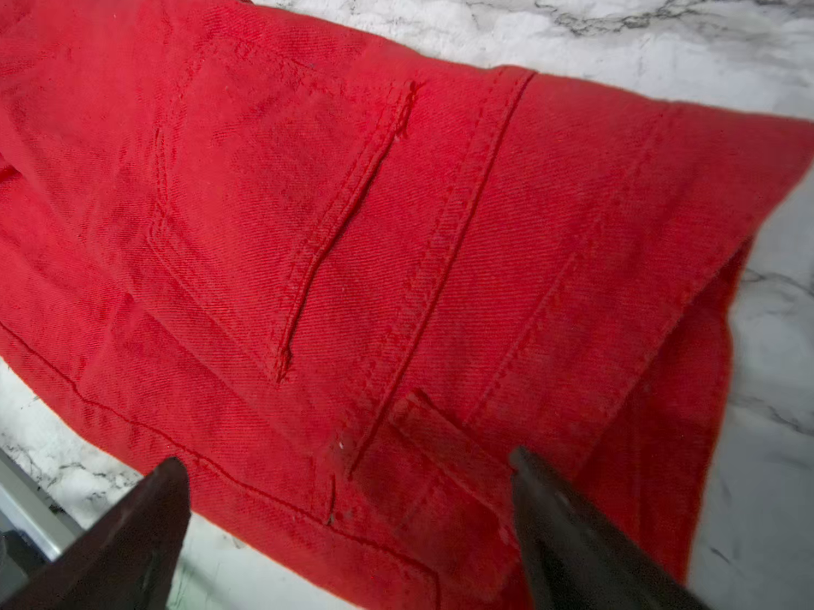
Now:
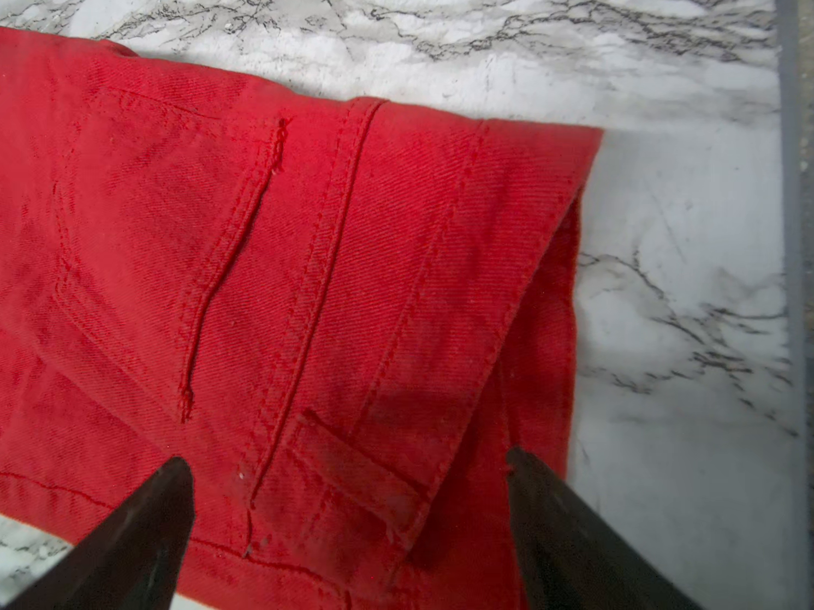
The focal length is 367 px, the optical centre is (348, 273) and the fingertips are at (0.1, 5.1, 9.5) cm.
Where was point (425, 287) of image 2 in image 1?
[572, 280]
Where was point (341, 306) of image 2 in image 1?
[465, 288]
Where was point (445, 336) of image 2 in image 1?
[588, 336]
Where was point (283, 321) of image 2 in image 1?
[398, 294]
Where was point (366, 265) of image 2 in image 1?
[500, 248]
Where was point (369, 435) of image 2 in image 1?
[488, 427]
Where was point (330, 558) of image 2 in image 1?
[437, 546]
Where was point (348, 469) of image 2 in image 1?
[462, 459]
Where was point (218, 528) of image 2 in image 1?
[300, 491]
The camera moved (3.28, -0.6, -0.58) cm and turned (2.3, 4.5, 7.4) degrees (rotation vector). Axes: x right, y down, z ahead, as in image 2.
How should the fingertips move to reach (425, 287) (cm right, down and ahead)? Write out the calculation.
Match in image 1: (572, 280)
Lens distortion: small
Corrected for the turn = (572, 280) rotated by (-2.3, -4.5, -7.4) degrees = (534, 268)
Parallax in x = 534 − 425 = 109 px
Pixels from centre = 534 − 348 = 186 px
Depth = (focal length × move right − pixels from centre × move ahead) ÷ parallax = (367 × 3.28 − 186 × (-0.58)) ÷ 109 = (1203.76 − (-107.88)) ÷ 109 = 1311.64 ÷ 109 = 12.0 cm
Right of the camera = (x − centre x) × depth ÷ focal length = (425 − 348) × 12.0 ÷ 367 = 2.5 cm
Down from the camera = (y − centre y) × depth ÷ focal length = (287 − 273) × 12.0 ÷ 367 = 0.5 cm
Offset = (right, down, depth) − fingertips = (2.5, 0.5, 12.0) − (0.1, 5.1, 9.5) = (2.4, -4.6, 2.5) cm
If I closed now, would that point be between the fingertips? no
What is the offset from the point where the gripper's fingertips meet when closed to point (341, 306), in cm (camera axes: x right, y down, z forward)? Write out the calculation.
Match in image 1: (465, 288)
Lens distortion: small
Corrected for the turn = (465, 288) rotated by (-2.3, -4.5, -7.4) degrees = (436, 289)
Parallax in x = 436 − 341 = 95 px
Pixels from centre = 436 − 348 = 88 px
Depth = (focal length × move right − pixels from centre × move ahead) ÷ parallax = (367 × 3.28 − 88 × (-0.58)) ÷ 95 = (1203.76 − (-51.04)) ÷ 95 = 1254.8 ÷ 95 = 13.2 cm
Right of the camera = (x − centre x) × depth ÷ focal length = (341 − 348) × 13.2 ÷ 367 = -0.3 cm
Down from the camera = (y − centre y) × depth ÷ focal length = (306 − 273) × 13.2 ÷ 367 = 1.2 cm
Offset = (right, down, depth) − fingertips = (-0.3, 1.2, 13.2) − (0.1, 5.1, 9.5) = (-0.4, -3.9, 3.7) cm
If I closed now, would that point be between the fingertips? no
